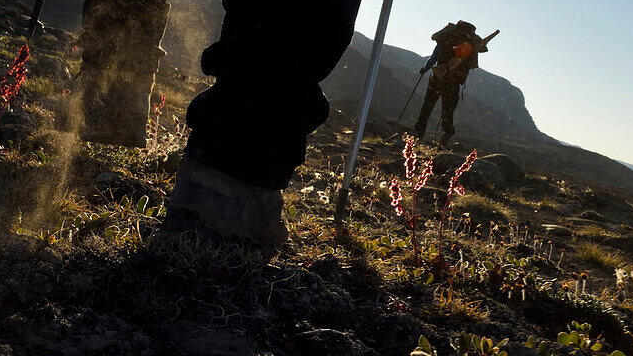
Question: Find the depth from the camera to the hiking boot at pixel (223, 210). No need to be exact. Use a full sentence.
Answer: The distance from the camera to the hiking boot at pixel (223, 210) is 635 millimeters.

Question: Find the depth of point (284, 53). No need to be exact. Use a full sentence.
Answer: The distance from the camera to point (284, 53) is 612 millimeters.

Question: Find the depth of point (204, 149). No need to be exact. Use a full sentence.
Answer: The distance from the camera to point (204, 149) is 628 millimeters.

